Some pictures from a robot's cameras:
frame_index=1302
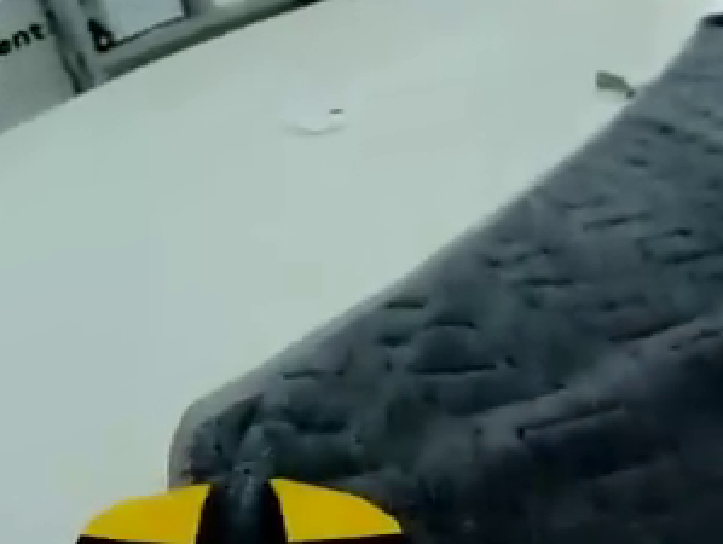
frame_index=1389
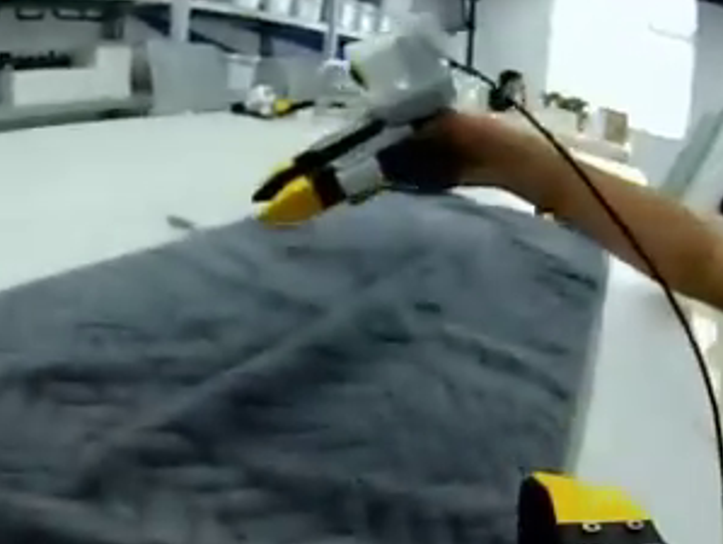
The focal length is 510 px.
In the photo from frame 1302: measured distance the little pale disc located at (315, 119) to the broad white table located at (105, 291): 20 centimeters.
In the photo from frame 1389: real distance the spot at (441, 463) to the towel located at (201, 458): 10 centimeters.
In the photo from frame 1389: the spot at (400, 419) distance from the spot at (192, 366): 10 centimeters.
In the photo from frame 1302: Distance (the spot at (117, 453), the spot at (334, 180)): 18 centimeters.
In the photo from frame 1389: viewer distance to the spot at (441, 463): 21 centimeters.
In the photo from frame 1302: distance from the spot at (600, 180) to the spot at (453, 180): 7 centimeters.
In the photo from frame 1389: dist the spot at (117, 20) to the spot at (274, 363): 312 centimeters.
